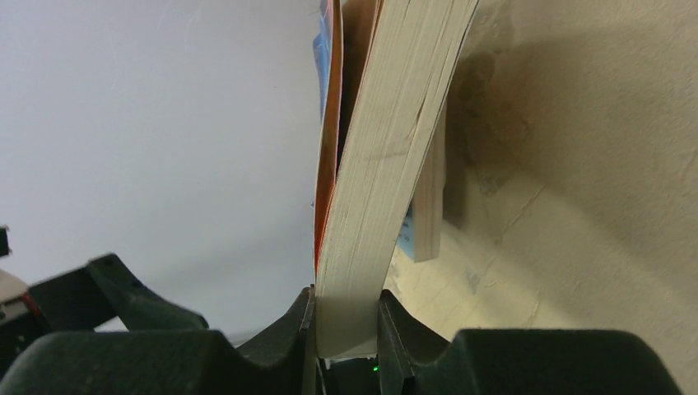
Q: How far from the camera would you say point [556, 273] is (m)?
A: approx. 0.173 m
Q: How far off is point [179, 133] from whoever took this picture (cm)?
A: approx. 51.0 cm
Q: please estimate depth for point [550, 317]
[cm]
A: approx. 18.0 cm
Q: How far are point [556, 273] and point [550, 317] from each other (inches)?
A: approx. 1.0 in
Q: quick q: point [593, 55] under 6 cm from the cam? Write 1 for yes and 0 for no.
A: 0
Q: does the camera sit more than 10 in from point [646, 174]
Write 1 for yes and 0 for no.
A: 0
